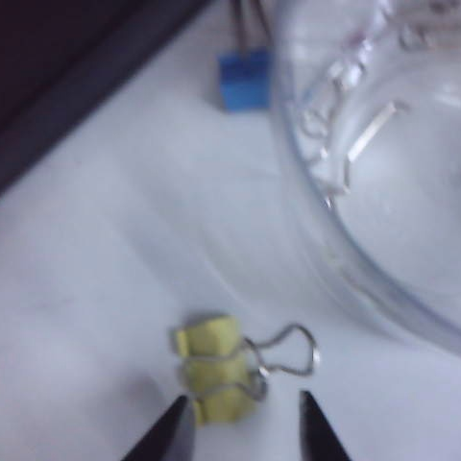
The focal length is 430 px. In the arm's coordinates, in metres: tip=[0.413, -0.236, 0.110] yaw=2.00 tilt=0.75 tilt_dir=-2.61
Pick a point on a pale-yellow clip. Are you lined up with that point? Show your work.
Pale-yellow clip: pixel (216, 371)
Where the gripper would land if lowered vertically: (265, 390)
Error right in the image ≈ -0.013 m
Error up in the image ≈ 0.005 m
Image right, in the arm's axes = (cos(yaw), sin(yaw)) = (cos(2.00), sin(2.00)) = (-0.416, 0.909)
Image up, in the arm's axes = (-sin(yaw), cos(yaw)) = (-0.909, -0.416)
Move = error right * image right + error up * image up = -0.013 * (-0.416, 0.909) + 0.005 * (-0.909, -0.416) = (0.001, -0.014) m
New position = tip + move = (0.413, -0.236) + (0.001, -0.014) = (0.414, -0.250) m
Distance to move = sqrt(0.001^2 + (-0.014)^2) = 0.014 m
Lined up (within 0.02 m)? 0.014 < 0.02, so yes
